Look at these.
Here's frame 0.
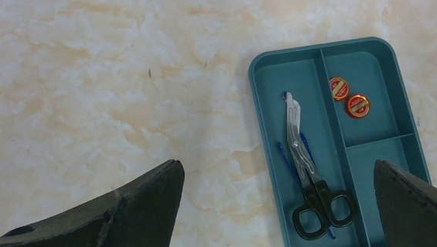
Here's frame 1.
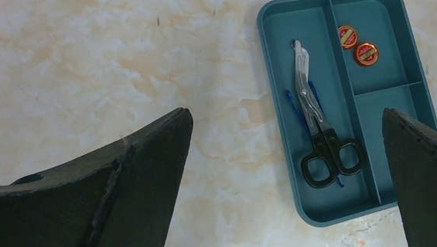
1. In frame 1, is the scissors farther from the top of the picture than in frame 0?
No
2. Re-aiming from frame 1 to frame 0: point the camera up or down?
Up
